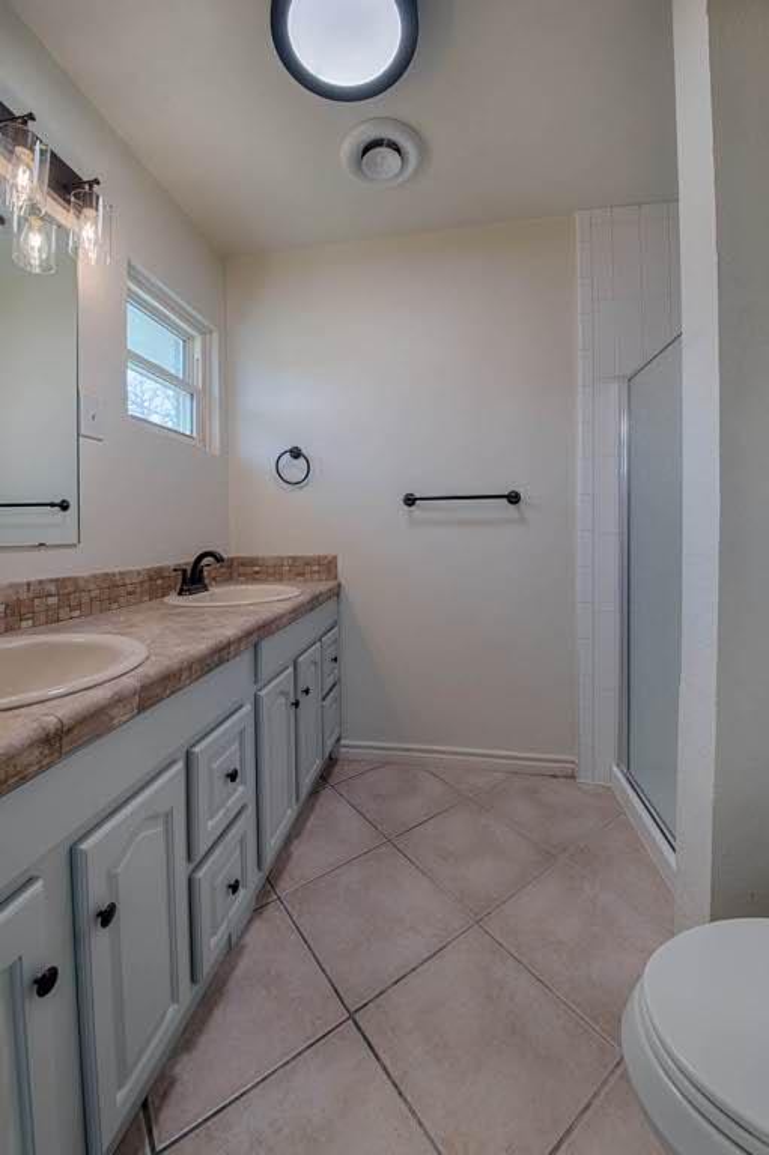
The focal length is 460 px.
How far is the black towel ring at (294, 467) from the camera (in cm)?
207.8
